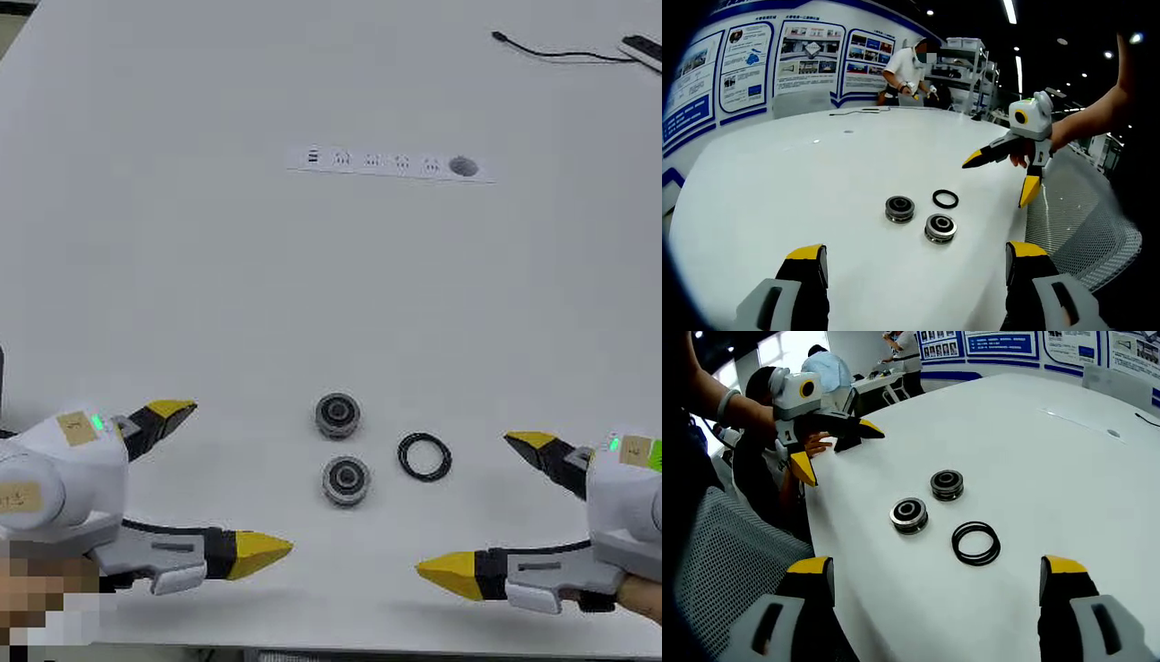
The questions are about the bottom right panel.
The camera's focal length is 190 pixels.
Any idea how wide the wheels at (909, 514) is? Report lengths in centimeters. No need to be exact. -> 4
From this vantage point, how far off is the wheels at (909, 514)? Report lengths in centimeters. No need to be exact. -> 20
